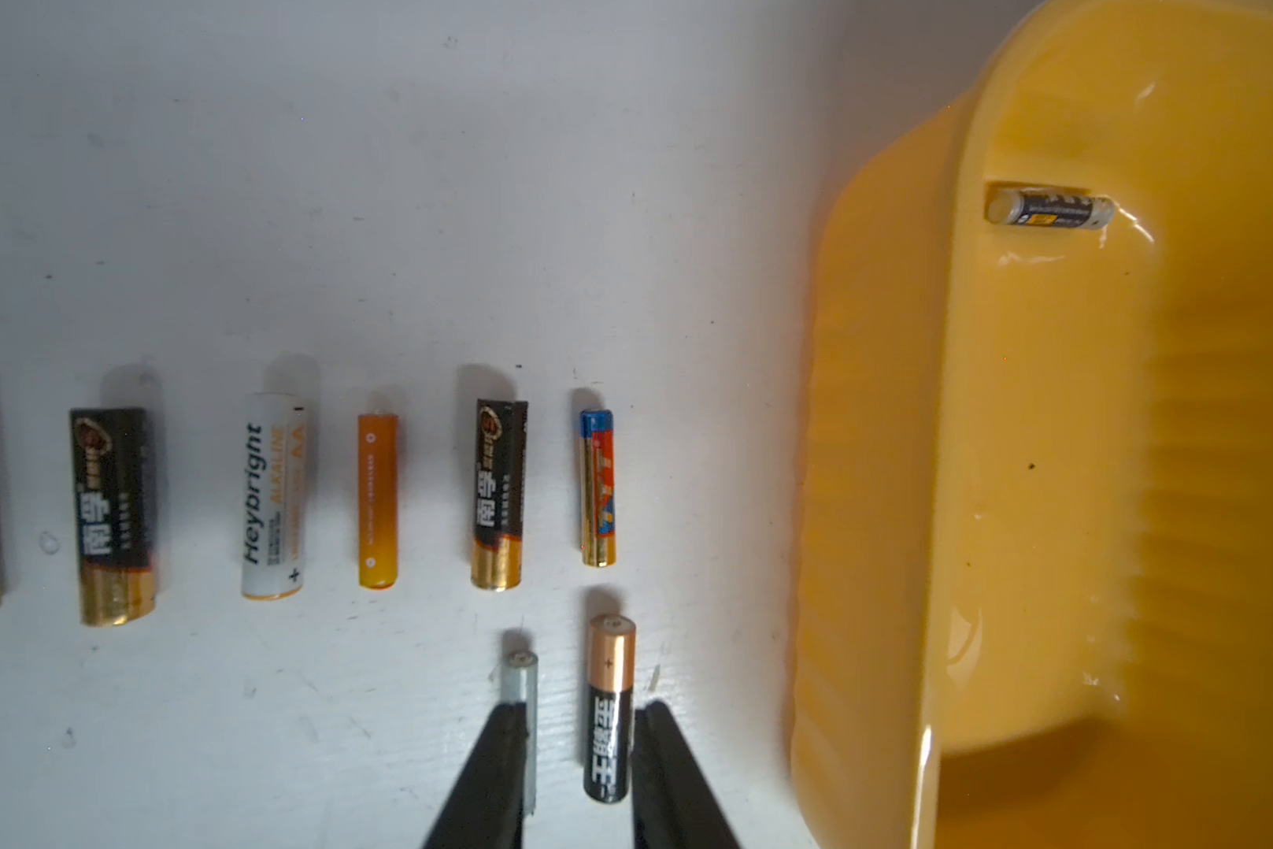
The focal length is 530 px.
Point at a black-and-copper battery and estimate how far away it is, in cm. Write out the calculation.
Position in the image: (111, 435)
Edges: (110, 408), (121, 623)
Size in the image = sqrt((121 - 110)**2 + (623 - 408)**2) = 215 px
Real size ~ 4.8 cm
Distance from the camera = focal length * real size / size in the image = 530 * 4.8 / 215 = 11.8 cm
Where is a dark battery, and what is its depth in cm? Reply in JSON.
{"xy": [609, 644], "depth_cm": 15.2}
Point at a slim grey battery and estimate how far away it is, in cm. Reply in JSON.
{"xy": [520, 664], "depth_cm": 15.1}
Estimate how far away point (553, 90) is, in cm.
15.1
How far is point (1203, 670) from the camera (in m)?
0.179
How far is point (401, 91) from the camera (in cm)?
14.3
